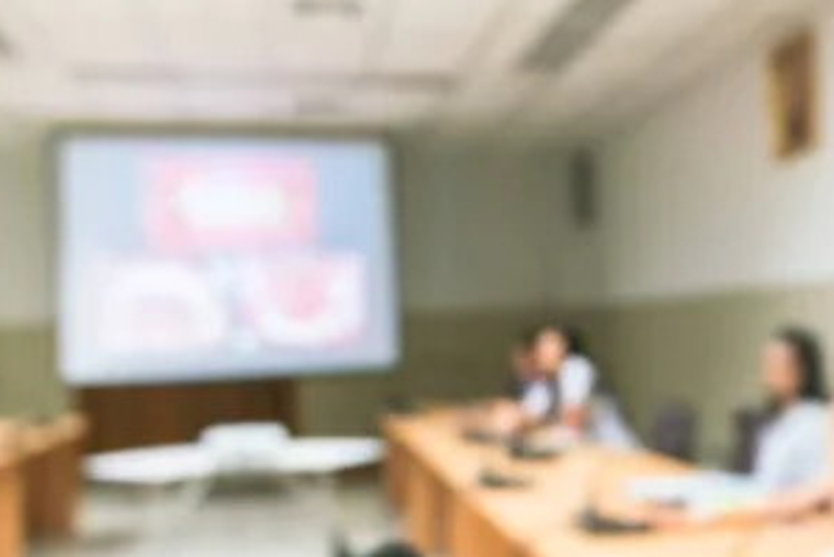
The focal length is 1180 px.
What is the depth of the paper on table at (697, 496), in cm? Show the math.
Edge pixels: (631, 498), (769, 489)
Real size ≈ 36.7 cm
Apparent size = √((769 − 631)² + (498 − 489)²) = 138 px
Distance from the camera = focal length × real size ÷ apparent size = 1180 × 36.7 ÷ 138 = 313.8 cm
